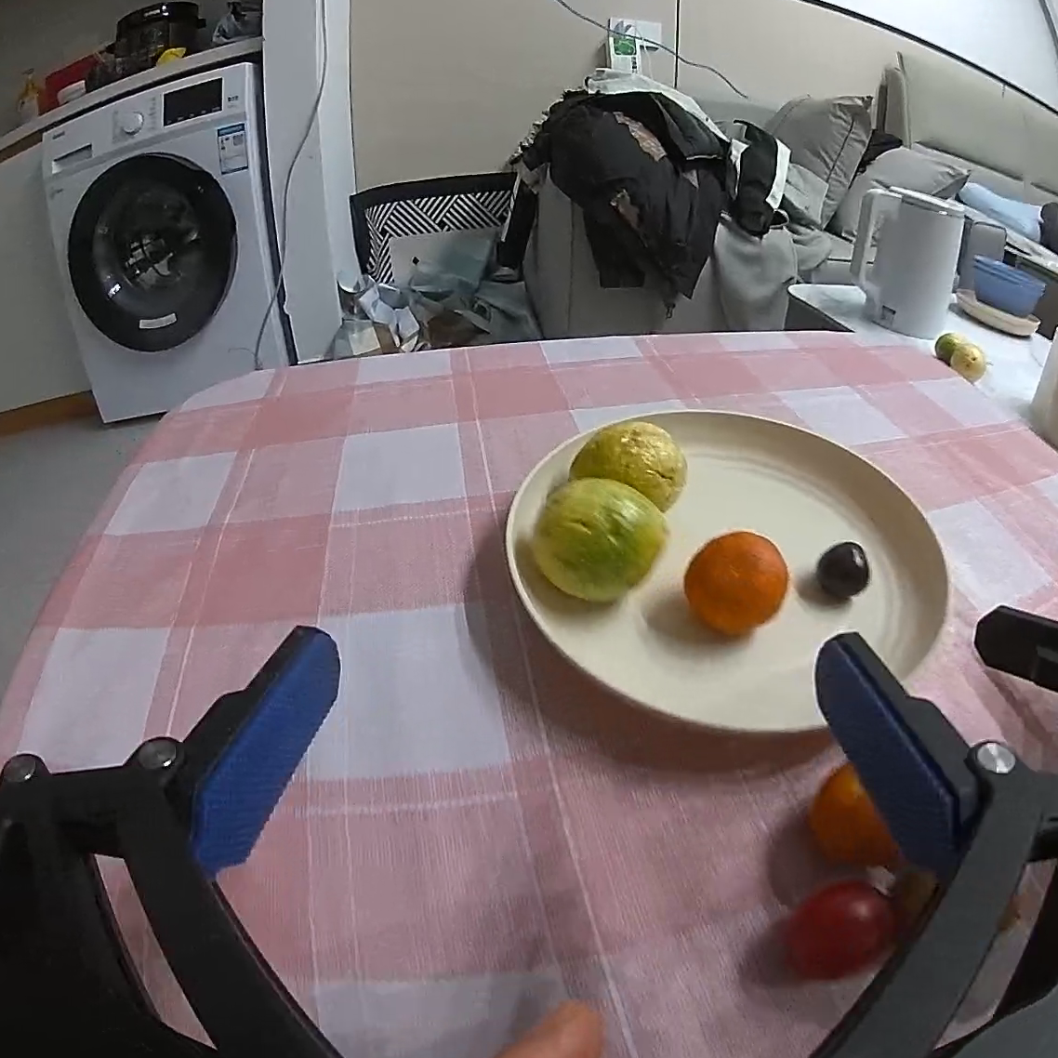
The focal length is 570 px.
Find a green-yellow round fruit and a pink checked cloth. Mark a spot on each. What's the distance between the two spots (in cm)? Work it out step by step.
Green-yellow round fruit: pixel (599, 535), depth ≈ 20.6 cm
Pink checked cloth: pixel (490, 842), depth ≈ 15.0 cm
Gap across the image ≈ 9.9 cm
Depth gap = 20.6 - 15.0 = 5.6 cm
Distance = √(gap across the image² + depth gap²) = √(9.9² + 5.6²) = 11.4 cm
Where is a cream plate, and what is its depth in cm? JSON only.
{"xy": [779, 482], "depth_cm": 30.1}
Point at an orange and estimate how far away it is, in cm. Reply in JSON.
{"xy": [738, 574], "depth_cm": 20.4}
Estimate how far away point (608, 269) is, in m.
1.073
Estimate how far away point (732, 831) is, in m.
0.152
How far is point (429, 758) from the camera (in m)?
0.175
